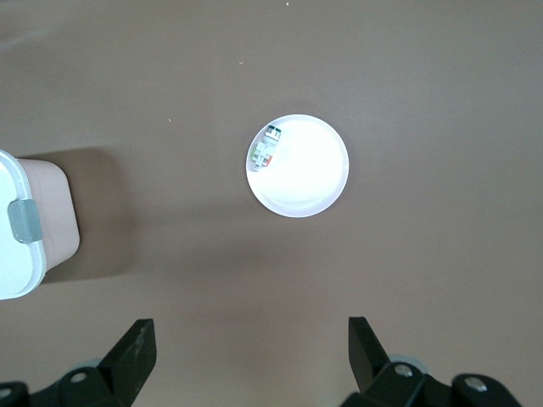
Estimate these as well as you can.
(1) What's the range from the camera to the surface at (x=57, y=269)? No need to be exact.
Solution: 667 mm.
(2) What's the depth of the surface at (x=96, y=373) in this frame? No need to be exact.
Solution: Depth: 106 mm.
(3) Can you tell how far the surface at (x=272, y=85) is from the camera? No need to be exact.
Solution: Around 589 mm.
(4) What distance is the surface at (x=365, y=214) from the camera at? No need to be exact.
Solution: Somewhere near 612 mm.
